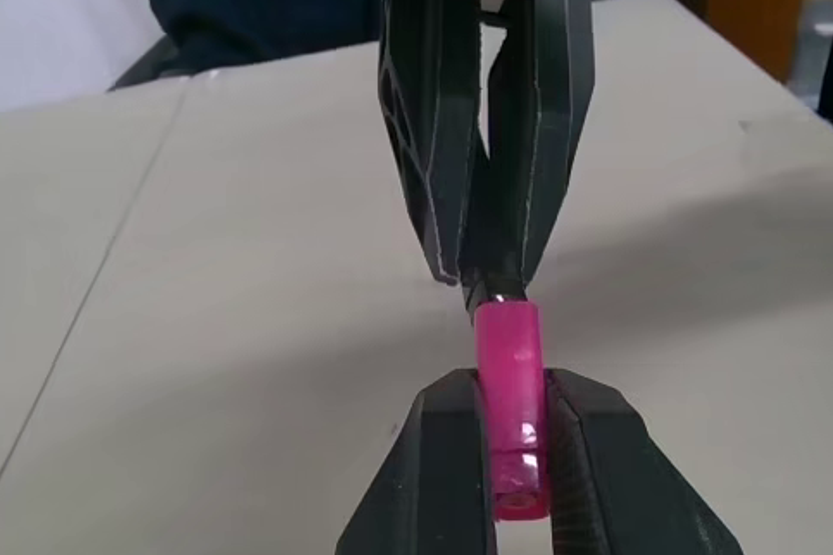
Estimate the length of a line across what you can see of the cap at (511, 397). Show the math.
Real size: about 3.1 cm
Edges: (505, 298), (520, 520)
Size in the image = sqrt((520 - 505)^2 + (520 - 298)^2) = 223 px
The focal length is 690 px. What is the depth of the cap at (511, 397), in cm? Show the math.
Depth = focal length * real size / size in the image = 690 * 3.1 / 223 = 9.6 cm
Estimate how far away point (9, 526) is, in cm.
23.8
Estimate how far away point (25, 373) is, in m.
0.304
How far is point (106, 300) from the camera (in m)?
0.342
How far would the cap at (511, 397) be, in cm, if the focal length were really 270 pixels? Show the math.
Depth = focal length * real size / size in the image = 270 * 3.1 / 223 = 3.8 cm
